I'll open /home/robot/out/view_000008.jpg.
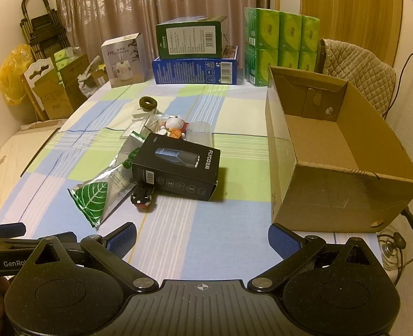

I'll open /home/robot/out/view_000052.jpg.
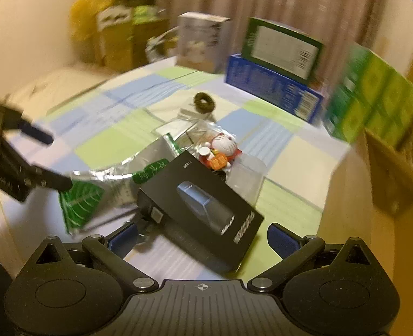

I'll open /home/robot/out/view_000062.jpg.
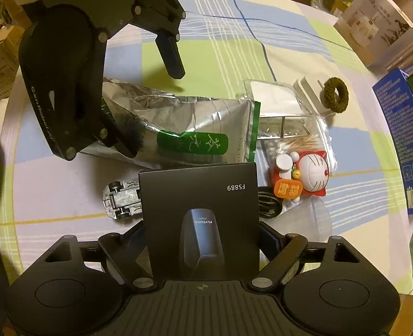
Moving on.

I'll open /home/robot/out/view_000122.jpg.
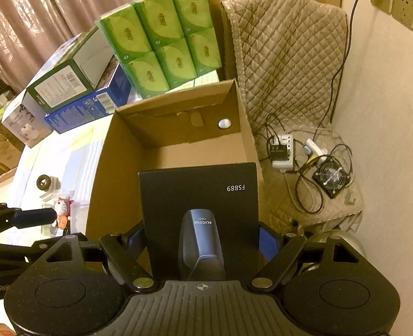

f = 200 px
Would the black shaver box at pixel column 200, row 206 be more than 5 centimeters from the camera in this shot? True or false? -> true
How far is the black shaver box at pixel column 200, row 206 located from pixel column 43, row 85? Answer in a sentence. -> The black shaver box at pixel column 200, row 206 and pixel column 43, row 85 sit about 56.1 centimeters from each other.
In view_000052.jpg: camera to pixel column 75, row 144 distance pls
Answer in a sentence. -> In camera coordinates, pixel column 75, row 144 has a depth of 30.3 centimeters.
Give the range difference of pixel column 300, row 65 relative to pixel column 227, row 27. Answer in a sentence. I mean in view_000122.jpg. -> Behind pixel column 227, row 27, at a greater camera distance, sits pixel column 300, row 65, by 9.5 centimeters.
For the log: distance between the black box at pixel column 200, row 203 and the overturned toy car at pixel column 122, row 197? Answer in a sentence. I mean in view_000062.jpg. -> The real-world distance between the black box at pixel column 200, row 203 and the overturned toy car at pixel column 122, row 197 is approximately 8.1 centimeters.
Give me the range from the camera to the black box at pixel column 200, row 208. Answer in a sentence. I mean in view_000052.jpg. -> The distance from the camera to the black box at pixel column 200, row 208 comes out to 19.2 centimeters.
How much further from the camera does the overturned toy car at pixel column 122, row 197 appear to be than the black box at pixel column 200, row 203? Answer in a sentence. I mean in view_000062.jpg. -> The depth of the overturned toy car at pixel column 122, row 197 exceeds that of the black box at pixel column 200, row 203 by 4.9 centimeters.
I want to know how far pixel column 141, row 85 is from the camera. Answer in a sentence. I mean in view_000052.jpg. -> The photo places pixel column 141, row 85 at a depth of 47.5 centimeters.
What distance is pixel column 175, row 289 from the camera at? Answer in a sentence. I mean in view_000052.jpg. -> Pixel column 175, row 289 is at a depth of 5.3 centimeters.
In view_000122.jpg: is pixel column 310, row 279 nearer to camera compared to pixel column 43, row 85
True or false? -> true
